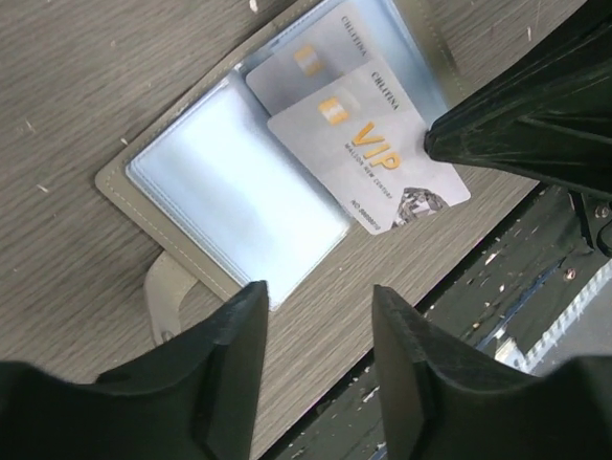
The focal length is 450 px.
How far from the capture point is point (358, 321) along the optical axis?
26.1 cm

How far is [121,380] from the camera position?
6.9 centimetres

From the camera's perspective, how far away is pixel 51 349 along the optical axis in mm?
187

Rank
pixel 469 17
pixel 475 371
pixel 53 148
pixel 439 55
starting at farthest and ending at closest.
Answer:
pixel 469 17
pixel 439 55
pixel 53 148
pixel 475 371

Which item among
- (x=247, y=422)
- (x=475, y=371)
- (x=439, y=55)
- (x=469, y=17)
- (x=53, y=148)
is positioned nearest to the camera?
(x=475, y=371)

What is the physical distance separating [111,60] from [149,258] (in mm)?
81

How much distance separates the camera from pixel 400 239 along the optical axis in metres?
0.264

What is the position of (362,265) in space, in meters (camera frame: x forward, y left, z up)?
(0.254, -0.032, -0.020)

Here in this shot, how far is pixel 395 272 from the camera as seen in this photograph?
268 mm

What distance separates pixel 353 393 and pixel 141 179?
6.88 inches

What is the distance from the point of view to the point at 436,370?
2.91 inches

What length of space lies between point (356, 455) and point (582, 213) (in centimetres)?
24.5

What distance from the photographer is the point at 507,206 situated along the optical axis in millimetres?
303

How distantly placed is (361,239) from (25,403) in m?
0.222

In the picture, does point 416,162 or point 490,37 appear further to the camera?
point 490,37

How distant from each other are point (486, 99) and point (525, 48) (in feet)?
0.509

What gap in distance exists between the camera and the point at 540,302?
0.339 metres

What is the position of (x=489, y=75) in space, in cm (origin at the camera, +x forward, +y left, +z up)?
(27.3, -11.3, 9.4)

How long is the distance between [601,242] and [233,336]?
0.360 meters

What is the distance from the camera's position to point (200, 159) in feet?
0.623

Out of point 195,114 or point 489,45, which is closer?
point 195,114

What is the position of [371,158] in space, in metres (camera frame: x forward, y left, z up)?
(0.191, -0.028, 0.030)

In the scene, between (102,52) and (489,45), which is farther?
(489,45)
